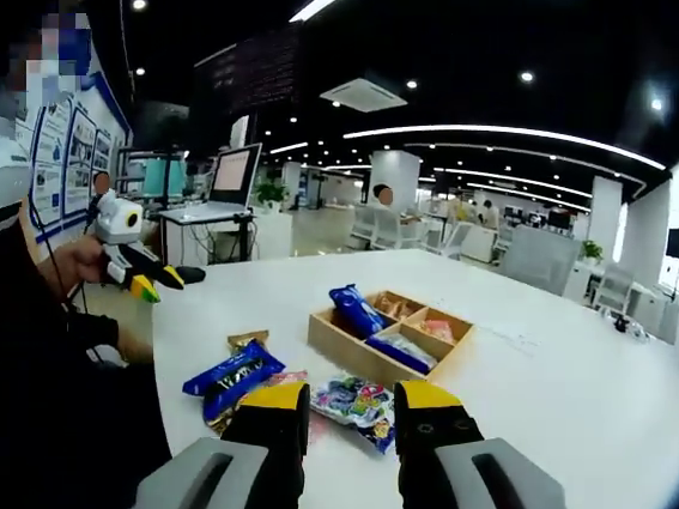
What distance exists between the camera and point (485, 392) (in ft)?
0.88

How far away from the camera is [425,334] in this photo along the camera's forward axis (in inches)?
13.65

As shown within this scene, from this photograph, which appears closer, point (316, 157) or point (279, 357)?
point (279, 357)

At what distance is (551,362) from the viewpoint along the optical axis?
31.7cm

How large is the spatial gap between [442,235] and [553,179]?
3.82 m

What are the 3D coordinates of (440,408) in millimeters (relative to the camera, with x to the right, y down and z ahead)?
(37, 57, 76)

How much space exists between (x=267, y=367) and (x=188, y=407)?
0.11m

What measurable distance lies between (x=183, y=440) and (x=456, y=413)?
247mm

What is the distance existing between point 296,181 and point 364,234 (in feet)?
8.15

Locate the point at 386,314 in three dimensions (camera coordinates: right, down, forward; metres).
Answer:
(0.076, 0.098, 0.399)

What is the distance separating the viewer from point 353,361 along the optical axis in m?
0.32

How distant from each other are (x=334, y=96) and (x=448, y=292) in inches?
133.38

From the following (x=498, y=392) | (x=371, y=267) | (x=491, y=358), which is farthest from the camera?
(x=371, y=267)

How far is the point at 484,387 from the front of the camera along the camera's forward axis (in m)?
0.28

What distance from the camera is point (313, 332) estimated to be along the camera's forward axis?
374 mm

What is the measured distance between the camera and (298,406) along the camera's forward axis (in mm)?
79

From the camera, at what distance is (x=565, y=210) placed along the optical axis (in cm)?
410.6

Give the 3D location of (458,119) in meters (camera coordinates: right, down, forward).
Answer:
(1.949, -2.318, 3.475)

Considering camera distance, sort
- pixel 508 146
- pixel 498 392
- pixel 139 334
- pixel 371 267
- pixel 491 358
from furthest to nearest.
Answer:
pixel 508 146 → pixel 139 334 → pixel 371 267 → pixel 491 358 → pixel 498 392

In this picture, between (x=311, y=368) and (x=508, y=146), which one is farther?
(x=508, y=146)

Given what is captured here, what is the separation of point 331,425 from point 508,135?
16.927 feet

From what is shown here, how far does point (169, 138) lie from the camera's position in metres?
1.27

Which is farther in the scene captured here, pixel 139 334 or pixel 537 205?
pixel 537 205
